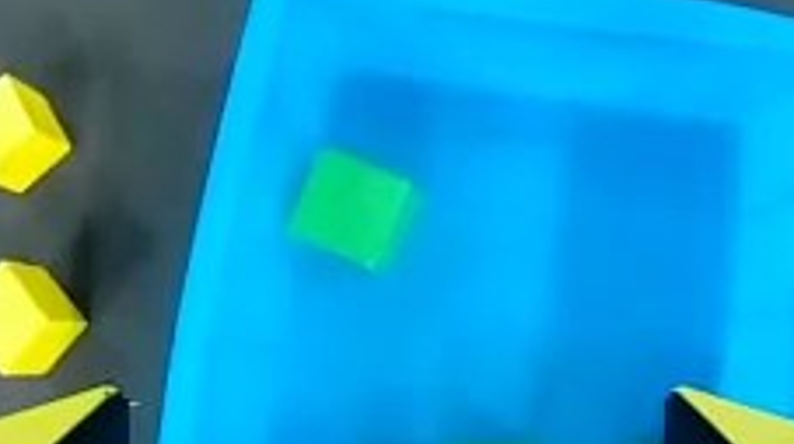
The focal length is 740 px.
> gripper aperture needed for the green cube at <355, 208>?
approx. 3.2 centimeters
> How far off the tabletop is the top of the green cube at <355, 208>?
approx. 3.6 centimeters
